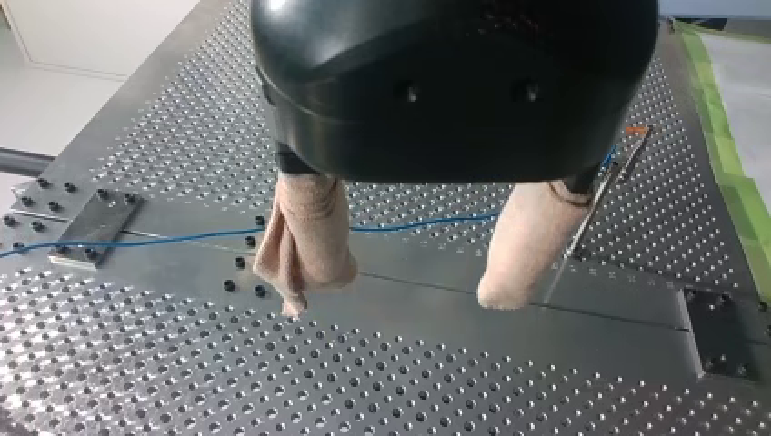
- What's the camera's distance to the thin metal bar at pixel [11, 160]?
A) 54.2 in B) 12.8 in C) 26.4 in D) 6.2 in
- C
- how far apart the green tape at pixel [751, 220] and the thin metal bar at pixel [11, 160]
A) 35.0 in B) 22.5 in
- A
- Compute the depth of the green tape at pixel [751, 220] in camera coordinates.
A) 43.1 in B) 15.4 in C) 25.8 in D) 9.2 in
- C
